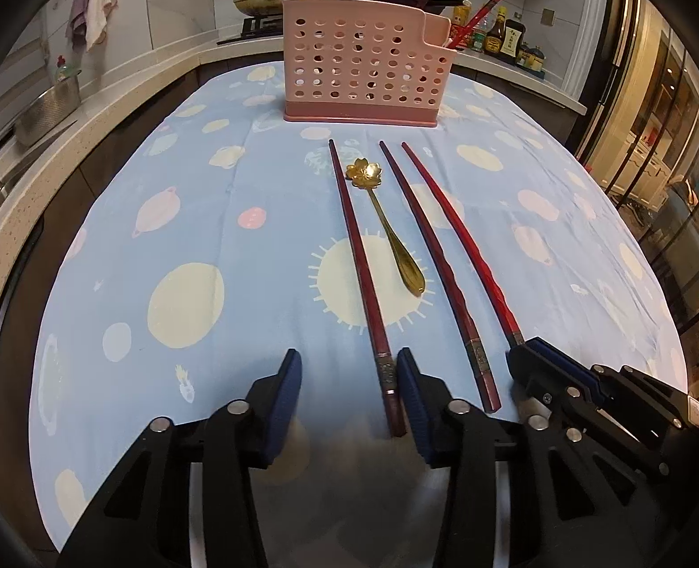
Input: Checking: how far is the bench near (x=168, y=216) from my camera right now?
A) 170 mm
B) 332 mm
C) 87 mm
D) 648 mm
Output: A
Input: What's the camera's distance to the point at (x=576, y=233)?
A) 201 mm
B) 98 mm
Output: A
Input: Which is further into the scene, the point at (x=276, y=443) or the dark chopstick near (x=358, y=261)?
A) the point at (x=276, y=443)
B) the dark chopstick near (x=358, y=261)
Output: B
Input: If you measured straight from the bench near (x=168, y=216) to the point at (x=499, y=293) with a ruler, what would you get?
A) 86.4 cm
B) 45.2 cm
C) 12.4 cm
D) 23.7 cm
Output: D
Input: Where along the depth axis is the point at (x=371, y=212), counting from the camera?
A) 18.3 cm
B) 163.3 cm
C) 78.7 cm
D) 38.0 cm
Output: A
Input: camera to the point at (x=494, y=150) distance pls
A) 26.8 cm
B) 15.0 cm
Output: A
